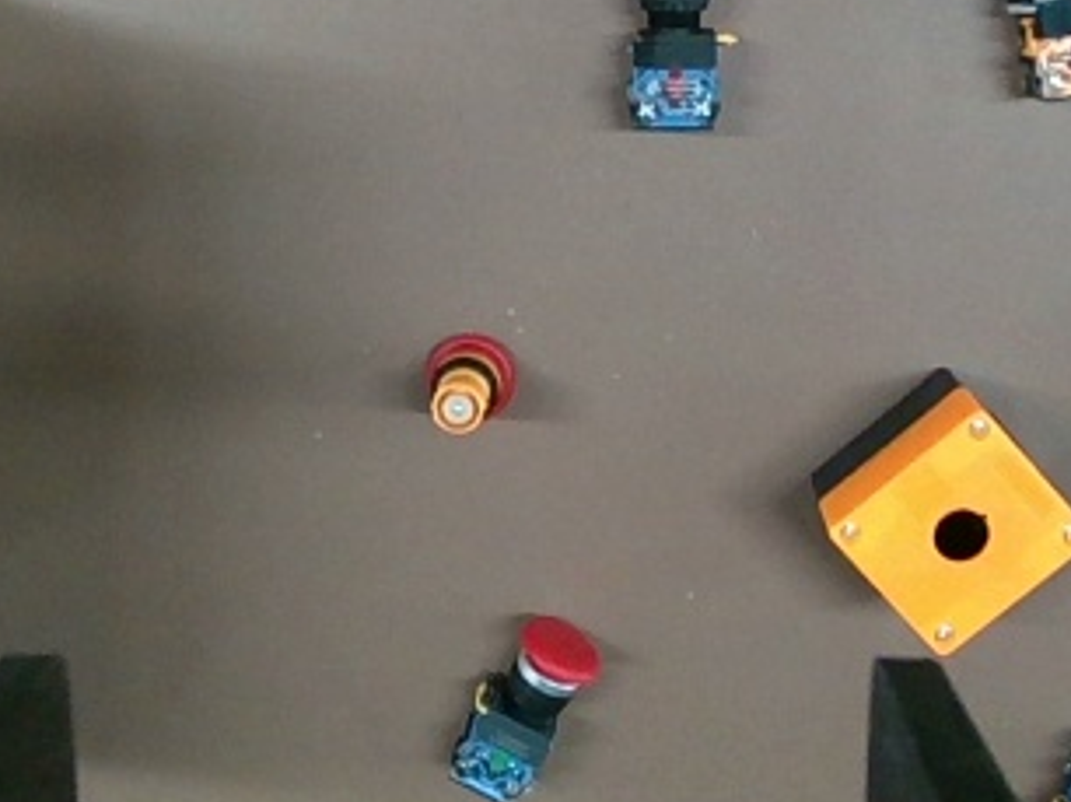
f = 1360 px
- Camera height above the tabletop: 0.563 m
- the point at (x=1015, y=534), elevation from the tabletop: 0.062 m
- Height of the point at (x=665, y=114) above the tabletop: 0.026 m
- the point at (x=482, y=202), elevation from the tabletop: 0.000 m
